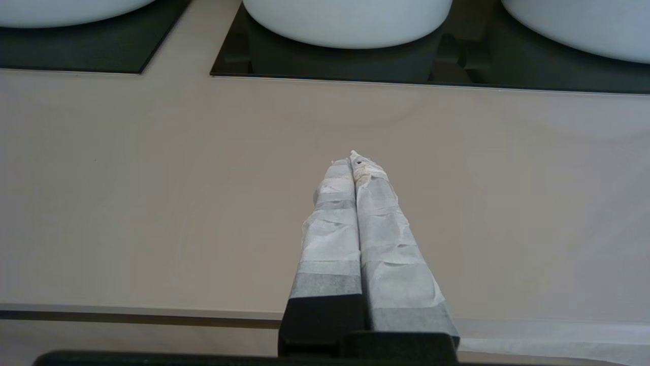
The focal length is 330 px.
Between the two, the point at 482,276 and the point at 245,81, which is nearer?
the point at 482,276

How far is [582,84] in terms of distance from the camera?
0.376m

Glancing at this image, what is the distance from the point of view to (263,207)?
0.893ft

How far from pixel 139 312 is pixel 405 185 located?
0.225 metres

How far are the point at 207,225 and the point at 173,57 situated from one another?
25.7 centimetres

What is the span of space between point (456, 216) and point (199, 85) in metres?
0.306

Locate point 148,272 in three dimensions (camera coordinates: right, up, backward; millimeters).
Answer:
(-131, -64, -238)

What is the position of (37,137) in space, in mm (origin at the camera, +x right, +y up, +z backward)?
(-286, 46, -319)

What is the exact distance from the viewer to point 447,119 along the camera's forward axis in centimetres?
34.0

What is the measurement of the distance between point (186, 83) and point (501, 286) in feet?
1.216

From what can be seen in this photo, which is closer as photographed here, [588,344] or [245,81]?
[588,344]

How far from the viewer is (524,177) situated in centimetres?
29.4

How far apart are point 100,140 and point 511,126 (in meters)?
0.412

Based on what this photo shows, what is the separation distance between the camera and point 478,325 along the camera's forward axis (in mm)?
216

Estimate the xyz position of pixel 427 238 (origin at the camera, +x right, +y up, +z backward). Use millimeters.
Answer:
(79, -42, -256)

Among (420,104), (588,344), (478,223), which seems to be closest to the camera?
(588,344)

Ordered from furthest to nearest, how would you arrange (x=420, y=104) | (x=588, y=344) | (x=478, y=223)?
(x=420, y=104) > (x=478, y=223) > (x=588, y=344)

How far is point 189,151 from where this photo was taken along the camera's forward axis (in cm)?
31.0

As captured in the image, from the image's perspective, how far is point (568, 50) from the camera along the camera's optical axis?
0.420 m

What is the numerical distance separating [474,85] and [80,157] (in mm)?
416

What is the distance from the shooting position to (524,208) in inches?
10.78

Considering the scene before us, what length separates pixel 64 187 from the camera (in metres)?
0.283

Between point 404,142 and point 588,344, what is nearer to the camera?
point 588,344
